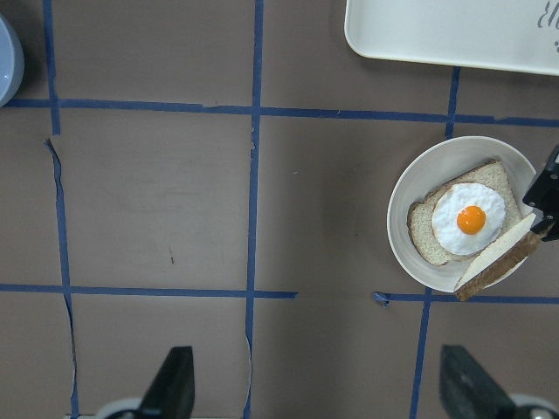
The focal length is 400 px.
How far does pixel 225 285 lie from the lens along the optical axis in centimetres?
53.5

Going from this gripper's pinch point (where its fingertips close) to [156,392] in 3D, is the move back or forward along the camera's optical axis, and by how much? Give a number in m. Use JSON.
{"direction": "back", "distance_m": 0.046}

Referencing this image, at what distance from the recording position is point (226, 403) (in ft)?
1.876

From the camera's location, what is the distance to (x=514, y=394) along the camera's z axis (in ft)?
1.920

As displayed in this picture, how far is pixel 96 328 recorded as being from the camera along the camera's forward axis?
21.31 inches

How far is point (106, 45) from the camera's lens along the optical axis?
18.45 inches

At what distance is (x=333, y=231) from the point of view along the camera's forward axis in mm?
525

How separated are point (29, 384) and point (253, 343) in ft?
1.033

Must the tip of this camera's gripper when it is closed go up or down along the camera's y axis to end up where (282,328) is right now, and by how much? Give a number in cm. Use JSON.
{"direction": "down", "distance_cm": 10.2}

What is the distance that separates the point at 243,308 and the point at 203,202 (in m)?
0.153

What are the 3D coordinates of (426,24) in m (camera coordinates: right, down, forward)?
(0.170, -0.219, 0.474)

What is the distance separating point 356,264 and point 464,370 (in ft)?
1.352

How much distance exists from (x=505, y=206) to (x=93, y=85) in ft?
1.705

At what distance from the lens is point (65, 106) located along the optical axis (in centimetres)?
48.1

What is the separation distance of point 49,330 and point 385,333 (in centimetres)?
45.3

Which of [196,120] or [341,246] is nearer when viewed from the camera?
[196,120]

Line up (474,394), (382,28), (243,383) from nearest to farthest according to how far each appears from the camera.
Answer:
(474,394), (382,28), (243,383)

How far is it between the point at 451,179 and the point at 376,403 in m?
0.333

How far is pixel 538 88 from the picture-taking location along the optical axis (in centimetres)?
49.6

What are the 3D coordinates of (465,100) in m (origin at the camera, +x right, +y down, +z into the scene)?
(0.225, -0.135, 0.496)

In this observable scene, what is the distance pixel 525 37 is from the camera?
48.2 cm

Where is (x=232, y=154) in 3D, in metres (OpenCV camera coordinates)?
(-0.061, -0.070, 0.500)

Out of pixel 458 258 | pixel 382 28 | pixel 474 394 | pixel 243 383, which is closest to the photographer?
pixel 474 394

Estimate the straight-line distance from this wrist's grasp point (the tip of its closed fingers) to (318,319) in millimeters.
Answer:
402

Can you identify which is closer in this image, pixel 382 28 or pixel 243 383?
pixel 382 28

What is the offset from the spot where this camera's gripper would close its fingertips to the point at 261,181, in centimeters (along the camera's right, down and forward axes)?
(-3.8, -9.5, 34.8)

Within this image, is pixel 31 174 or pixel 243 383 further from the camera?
pixel 243 383
